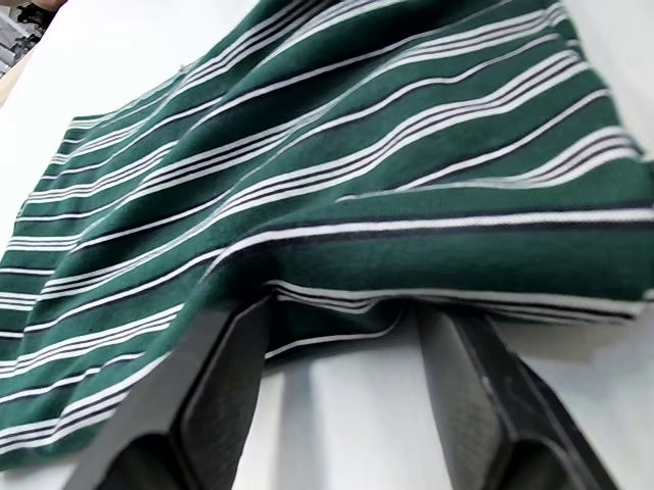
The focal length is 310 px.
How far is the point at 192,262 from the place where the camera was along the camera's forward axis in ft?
0.395

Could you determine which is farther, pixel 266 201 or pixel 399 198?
pixel 266 201

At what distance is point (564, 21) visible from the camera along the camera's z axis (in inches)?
3.87

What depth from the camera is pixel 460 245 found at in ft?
0.210

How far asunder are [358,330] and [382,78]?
0.088m

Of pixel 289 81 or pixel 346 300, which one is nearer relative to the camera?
pixel 346 300

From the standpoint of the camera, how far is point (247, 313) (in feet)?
0.246

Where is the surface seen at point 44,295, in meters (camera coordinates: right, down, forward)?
(-0.141, 0.014, 0.150)

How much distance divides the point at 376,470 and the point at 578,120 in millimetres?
109

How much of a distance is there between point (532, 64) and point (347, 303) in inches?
3.65

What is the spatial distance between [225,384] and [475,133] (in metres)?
0.094

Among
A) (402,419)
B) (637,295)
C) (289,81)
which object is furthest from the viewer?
(289,81)

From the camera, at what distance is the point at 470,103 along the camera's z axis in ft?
0.311

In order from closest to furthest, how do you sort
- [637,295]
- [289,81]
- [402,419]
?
1. [637,295]
2. [402,419]
3. [289,81]

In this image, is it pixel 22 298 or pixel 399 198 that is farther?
pixel 22 298

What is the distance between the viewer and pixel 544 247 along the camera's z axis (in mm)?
62

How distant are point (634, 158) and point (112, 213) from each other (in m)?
0.189

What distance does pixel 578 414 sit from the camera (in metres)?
0.070

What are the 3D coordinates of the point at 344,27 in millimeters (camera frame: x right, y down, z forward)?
(4, -95, 122)

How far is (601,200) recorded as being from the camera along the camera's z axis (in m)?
0.064

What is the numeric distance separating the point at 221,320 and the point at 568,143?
0.100 metres

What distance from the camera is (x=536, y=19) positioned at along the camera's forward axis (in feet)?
0.330

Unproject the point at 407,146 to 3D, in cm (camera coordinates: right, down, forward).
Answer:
(2.2, -3.7, 9.5)
